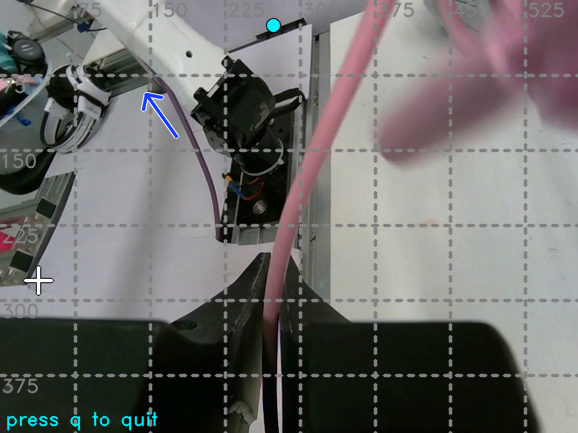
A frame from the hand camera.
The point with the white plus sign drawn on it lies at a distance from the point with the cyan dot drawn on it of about 60.7 cm.
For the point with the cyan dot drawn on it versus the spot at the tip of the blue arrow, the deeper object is the spot at the tip of the blue arrow.
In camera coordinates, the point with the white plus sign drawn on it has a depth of 59.2 cm.
